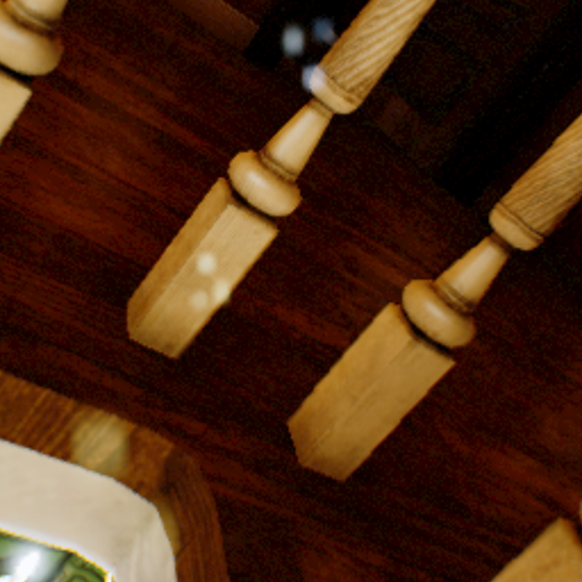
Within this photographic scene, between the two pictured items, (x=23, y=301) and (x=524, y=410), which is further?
(x=524, y=410)

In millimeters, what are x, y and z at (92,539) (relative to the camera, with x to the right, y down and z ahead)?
(-248, 297, 938)

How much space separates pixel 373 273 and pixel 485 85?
107 inches

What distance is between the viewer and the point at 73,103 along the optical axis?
4.85 feet

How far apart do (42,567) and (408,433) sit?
3.48m

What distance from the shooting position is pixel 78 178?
1.22 m

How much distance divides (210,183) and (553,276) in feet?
10.1

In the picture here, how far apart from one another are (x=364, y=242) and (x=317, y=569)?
4.46ft

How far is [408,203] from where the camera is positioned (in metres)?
3.12

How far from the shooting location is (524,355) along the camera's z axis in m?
2.27

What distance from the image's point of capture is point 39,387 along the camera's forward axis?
2.55ft

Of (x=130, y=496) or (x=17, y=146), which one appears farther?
(x=17, y=146)

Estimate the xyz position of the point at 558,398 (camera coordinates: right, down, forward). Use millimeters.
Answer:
(730, 277, 2120)

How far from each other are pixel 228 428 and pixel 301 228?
945 mm

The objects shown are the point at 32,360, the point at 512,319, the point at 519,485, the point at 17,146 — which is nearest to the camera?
the point at 32,360

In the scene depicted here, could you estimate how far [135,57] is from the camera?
2113 mm

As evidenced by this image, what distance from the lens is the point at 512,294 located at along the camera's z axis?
2966mm

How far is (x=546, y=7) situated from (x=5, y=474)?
407cm

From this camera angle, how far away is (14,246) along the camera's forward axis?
0.94 m

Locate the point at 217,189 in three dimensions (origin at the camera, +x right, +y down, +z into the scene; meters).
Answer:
(-0.10, -0.14, 0.93)

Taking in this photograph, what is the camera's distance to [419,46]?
4.69 meters

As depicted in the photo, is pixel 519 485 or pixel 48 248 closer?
pixel 48 248

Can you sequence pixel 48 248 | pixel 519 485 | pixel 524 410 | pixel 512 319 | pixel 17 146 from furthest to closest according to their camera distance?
pixel 512 319 → pixel 524 410 → pixel 519 485 → pixel 17 146 → pixel 48 248
